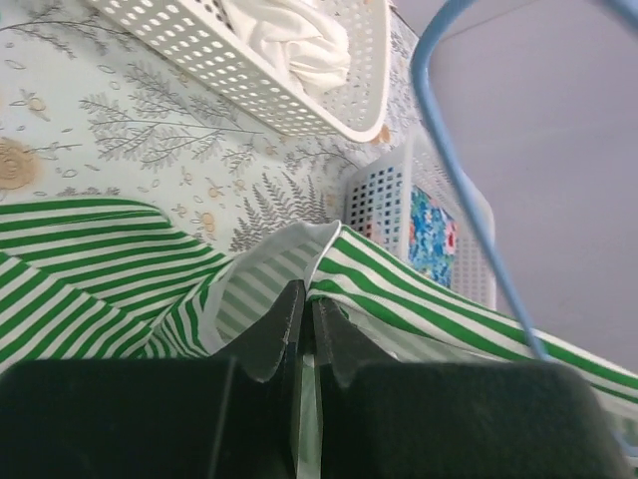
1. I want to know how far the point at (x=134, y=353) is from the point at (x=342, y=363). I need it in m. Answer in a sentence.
The straight-line distance between the point at (x=134, y=353) and the point at (x=342, y=363) is 0.230 m.
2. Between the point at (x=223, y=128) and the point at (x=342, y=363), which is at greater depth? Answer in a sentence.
As for the point at (x=223, y=128) and the point at (x=342, y=363), the farther away is the point at (x=223, y=128).
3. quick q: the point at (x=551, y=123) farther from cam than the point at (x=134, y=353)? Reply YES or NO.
YES.
